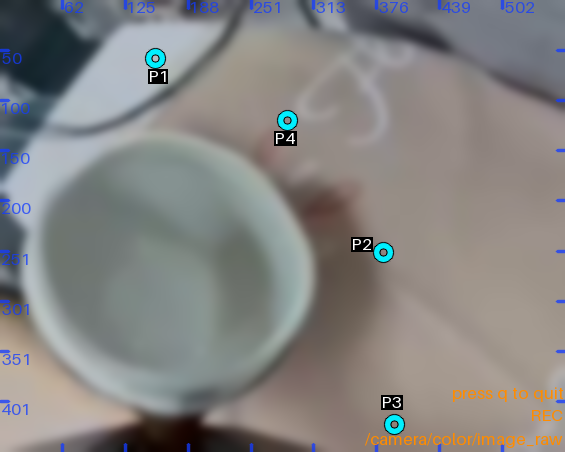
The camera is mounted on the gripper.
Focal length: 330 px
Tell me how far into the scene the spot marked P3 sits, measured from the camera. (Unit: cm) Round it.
Roughly 12 centimetres.
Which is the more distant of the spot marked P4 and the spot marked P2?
Probably the spot marked P4.
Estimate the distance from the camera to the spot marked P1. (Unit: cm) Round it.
Roughly 31 centimetres from the viewpoint.
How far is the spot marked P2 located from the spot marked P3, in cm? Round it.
It comes to 7 centimetres.
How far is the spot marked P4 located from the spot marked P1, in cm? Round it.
Estimated: 21 centimetres.
